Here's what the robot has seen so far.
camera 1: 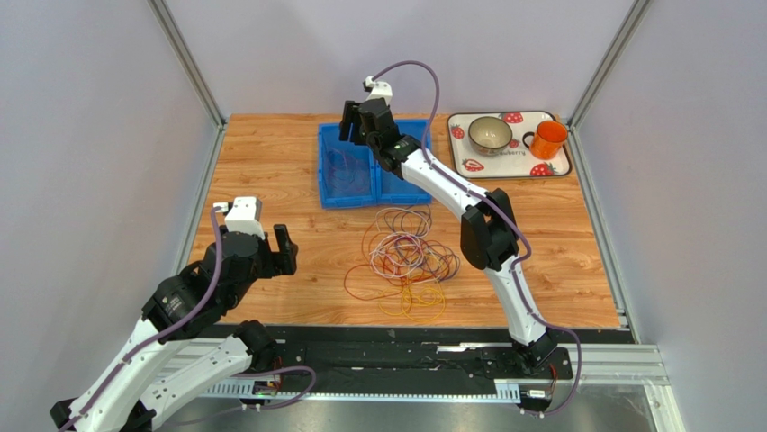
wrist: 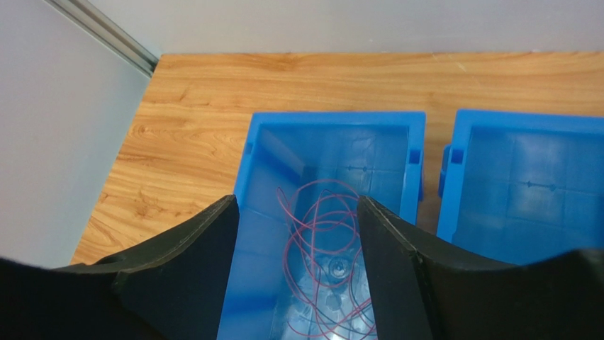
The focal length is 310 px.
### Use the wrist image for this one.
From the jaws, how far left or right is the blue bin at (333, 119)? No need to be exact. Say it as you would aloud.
Right three centimetres

